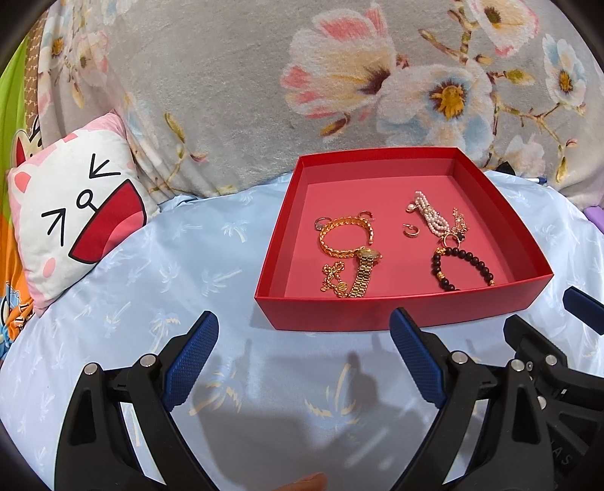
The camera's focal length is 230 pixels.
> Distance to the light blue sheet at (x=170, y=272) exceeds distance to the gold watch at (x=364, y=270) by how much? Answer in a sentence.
Subtracting the depth of the gold watch at (x=364, y=270) from that of the light blue sheet at (x=170, y=272) gives 57 mm.
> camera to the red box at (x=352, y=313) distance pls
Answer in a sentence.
The depth at the red box at (x=352, y=313) is 146 mm.
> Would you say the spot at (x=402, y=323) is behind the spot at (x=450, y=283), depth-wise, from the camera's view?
No
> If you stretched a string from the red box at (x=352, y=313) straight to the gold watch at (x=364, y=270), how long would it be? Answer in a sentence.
Going straight from the red box at (x=352, y=313) to the gold watch at (x=364, y=270) covers 61 mm.
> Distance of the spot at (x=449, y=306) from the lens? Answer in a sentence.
The distance from the camera to the spot at (x=449, y=306) is 131 mm.
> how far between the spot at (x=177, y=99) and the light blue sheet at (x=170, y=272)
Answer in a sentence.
distance from the spot at (x=177, y=99) to the light blue sheet at (x=170, y=272) is roughly 301 mm
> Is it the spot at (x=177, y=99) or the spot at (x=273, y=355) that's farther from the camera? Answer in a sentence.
Comparing how far the spot at (x=177, y=99) and the spot at (x=273, y=355) are from the camera, the farther is the spot at (x=177, y=99).
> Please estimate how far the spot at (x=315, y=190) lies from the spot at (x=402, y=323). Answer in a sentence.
Going straight from the spot at (x=315, y=190) to the spot at (x=402, y=323) covers 264 mm.
